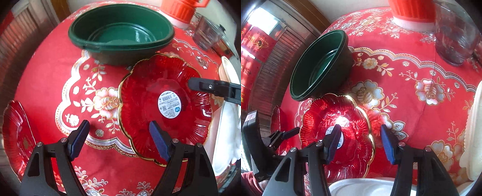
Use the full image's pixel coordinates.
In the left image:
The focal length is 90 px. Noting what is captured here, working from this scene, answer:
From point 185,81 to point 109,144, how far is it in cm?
15.4

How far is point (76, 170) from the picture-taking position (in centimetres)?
9.9

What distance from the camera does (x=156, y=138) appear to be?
8.7 centimetres

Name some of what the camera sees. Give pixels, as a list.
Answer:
- red glass plate (150,93)
- orange-lidded container (179,9)

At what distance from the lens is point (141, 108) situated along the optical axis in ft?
0.402

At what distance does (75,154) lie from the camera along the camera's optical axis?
0.214 feet

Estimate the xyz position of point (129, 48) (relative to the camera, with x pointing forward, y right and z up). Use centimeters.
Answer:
(8.2, 1.0, 4.9)

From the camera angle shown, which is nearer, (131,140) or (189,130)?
(131,140)

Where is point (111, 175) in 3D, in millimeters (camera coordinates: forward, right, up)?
(98, -11, -109)

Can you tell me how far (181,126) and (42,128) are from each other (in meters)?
0.233

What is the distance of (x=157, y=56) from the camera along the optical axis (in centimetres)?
11.9

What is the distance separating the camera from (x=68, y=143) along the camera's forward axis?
67 millimetres

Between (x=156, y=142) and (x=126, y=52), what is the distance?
9.8 cm

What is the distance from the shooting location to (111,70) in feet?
0.462

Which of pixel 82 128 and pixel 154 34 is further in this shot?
pixel 154 34

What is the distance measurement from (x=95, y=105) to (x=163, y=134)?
9.3cm

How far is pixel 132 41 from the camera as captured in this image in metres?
0.159

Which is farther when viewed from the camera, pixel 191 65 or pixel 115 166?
pixel 191 65
